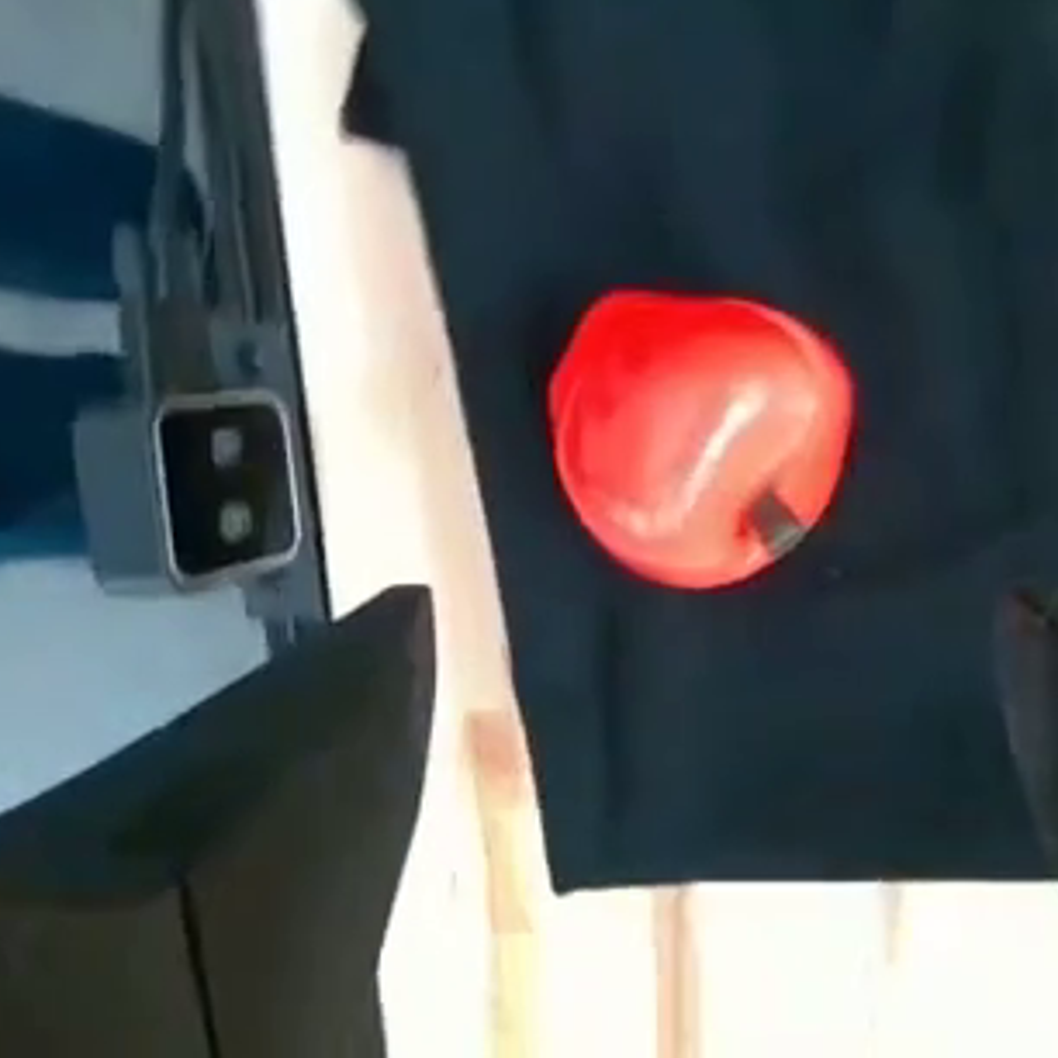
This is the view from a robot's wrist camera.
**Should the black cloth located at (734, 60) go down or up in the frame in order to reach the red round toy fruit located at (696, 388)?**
down

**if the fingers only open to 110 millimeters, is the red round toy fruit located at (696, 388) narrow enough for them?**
Yes

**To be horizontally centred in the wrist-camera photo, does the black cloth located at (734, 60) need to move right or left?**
left

